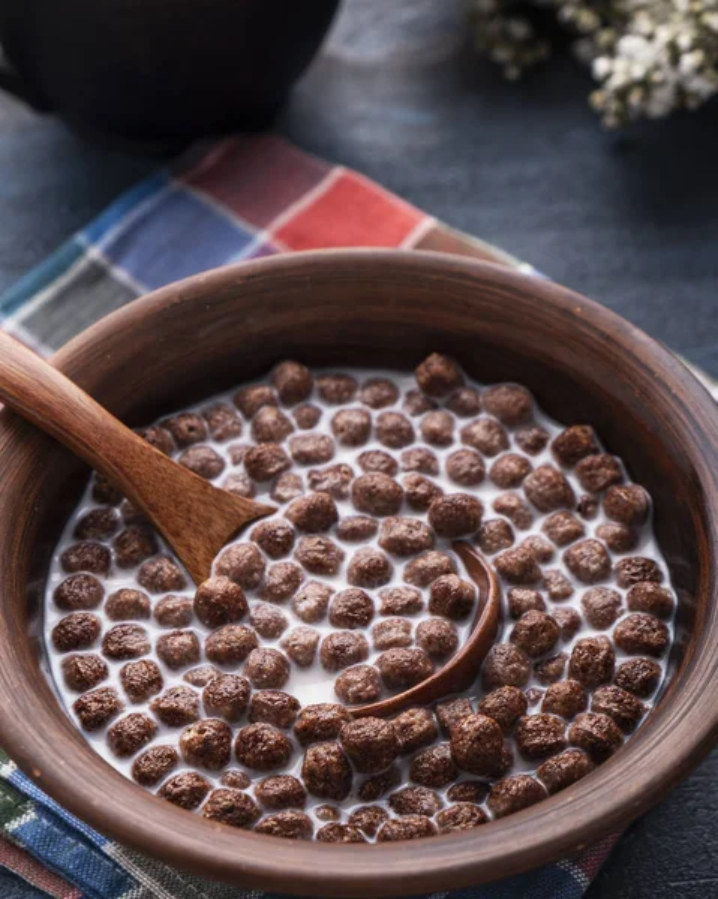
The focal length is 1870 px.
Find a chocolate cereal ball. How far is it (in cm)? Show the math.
Location: (406, 829)
Edges: (376, 835), (435, 824)
Size in pixels = √((435 - 376)² + (835 - 824)²) = 60 px
Actual size ≈ 1.2 cm
Distance = focal length · actual size / size in pixels = 1870 · 1.2 / 60 = 37.4 cm
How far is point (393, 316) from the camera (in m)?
0.453
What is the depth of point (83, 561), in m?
0.425
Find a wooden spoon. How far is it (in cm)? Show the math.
Location: (465, 655)
Edges: (381, 716), (496, 577)
Size in pixels = √((496 - 381)² + (716 - 577)²) = 180 px
Actual size ≈ 3.9 cm
Distance = focal length · actual size / size in pixels = 1870 · 3.9 / 180 = 40.5 cm
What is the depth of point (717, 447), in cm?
40.6
